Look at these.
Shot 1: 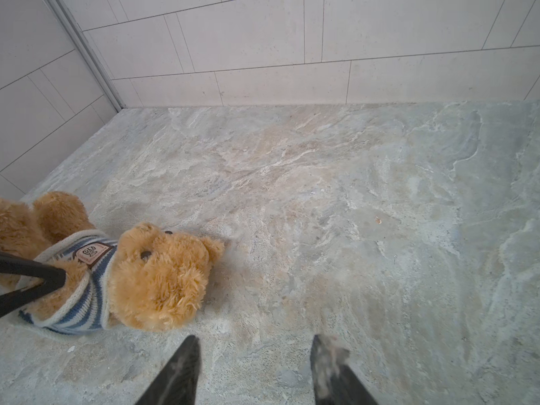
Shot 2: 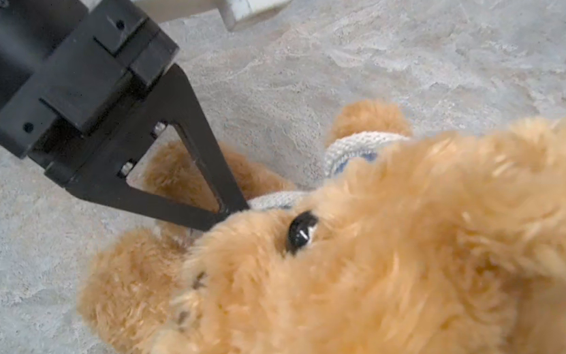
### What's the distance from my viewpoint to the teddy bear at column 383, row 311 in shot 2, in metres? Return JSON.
{"estimate_m": 0.081}

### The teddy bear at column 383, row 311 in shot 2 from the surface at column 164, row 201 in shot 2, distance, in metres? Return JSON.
{"estimate_m": 0.164}

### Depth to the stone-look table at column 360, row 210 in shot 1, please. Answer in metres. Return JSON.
{"estimate_m": 0.349}

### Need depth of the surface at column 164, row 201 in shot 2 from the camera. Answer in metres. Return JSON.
{"estimate_m": 0.227}

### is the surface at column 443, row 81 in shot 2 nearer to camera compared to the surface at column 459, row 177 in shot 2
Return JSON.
{"estimate": false}

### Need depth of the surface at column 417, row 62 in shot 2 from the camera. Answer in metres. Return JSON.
{"estimate_m": 0.468}

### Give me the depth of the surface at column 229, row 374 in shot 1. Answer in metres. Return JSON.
{"estimate_m": 0.233}

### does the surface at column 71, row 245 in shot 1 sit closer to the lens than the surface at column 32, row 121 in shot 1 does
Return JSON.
{"estimate": true}

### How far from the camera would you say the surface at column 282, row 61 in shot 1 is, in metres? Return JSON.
{"estimate_m": 0.547}

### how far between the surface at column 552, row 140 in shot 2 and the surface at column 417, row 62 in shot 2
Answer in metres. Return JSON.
{"estimate_m": 0.409}

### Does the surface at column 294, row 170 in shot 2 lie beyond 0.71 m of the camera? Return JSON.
{"estimate": false}

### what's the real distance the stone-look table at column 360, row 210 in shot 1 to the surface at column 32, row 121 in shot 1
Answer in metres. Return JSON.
{"estimate_m": 0.822}

